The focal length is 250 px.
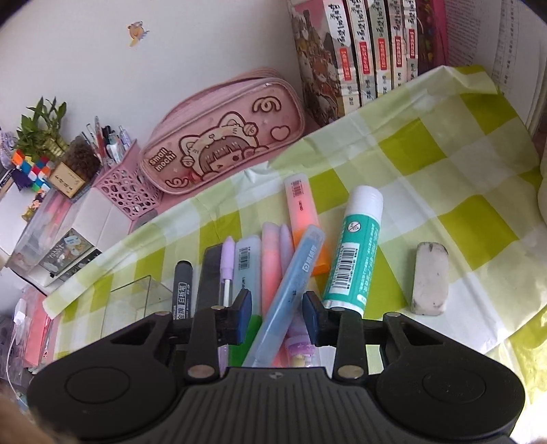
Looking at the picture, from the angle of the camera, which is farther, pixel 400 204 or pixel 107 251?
pixel 107 251

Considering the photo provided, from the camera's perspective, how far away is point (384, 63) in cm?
16.9

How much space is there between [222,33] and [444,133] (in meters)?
0.297

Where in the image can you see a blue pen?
(291, 291)

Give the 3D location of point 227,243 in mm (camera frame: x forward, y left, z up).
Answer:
(228, 44, -5)

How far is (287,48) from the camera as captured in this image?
28.2 centimetres

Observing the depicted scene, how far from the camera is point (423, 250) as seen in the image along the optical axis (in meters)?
0.153

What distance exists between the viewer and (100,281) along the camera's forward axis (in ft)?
1.040

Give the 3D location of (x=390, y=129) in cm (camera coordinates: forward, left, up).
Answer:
(21.6, -11.3, 10.6)

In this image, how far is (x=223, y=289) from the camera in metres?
0.202

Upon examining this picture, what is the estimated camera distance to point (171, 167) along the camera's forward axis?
0.301 m

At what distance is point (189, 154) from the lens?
291mm

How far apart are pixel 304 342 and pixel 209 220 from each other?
18.7 cm

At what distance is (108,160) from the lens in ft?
0.970

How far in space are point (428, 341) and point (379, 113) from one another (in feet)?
0.680

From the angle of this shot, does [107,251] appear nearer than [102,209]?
Yes

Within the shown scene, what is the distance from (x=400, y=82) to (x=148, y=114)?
33.9 cm

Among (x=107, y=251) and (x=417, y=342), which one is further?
(x=107, y=251)
